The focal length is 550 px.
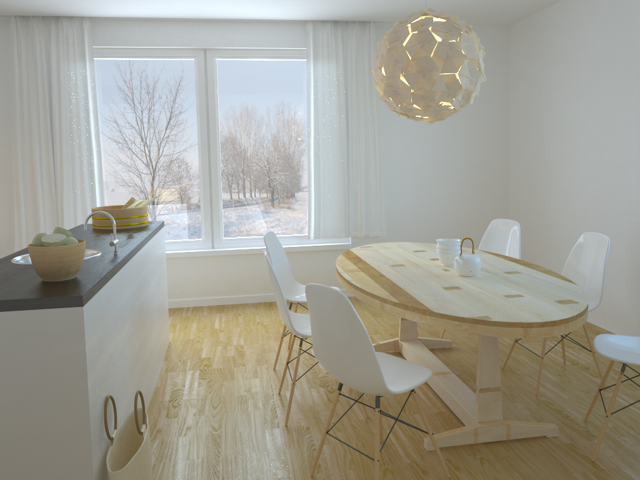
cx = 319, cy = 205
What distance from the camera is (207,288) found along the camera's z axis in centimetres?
537

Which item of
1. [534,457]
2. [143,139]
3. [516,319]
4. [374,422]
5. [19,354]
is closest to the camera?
[19,354]

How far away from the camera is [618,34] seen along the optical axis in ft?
13.4

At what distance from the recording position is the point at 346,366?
7.23 feet

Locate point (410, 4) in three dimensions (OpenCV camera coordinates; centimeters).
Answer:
(78, -173, 475)

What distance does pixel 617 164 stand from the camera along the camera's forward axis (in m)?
4.15

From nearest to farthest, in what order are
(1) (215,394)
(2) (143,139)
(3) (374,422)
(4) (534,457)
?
(4) (534,457) < (3) (374,422) < (1) (215,394) < (2) (143,139)

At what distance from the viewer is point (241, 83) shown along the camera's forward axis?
535cm

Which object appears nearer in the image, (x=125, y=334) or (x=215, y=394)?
(x=125, y=334)

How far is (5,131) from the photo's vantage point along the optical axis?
4967 millimetres

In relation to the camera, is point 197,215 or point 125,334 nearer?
point 125,334

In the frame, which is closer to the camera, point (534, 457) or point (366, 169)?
point (534, 457)

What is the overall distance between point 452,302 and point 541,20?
11.9 feet

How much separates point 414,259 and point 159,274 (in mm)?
1752

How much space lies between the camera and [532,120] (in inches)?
208

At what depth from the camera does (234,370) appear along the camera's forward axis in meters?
3.69

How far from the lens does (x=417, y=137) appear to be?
559 cm

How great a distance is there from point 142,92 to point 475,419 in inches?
161

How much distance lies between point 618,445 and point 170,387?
2480 millimetres

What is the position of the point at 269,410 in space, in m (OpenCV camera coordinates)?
(-0.28, 1.15, 3.09)

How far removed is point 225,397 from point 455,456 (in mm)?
1377

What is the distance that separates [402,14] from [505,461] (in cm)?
389

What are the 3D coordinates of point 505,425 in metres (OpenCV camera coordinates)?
(0.90, 1.07, 2.68)
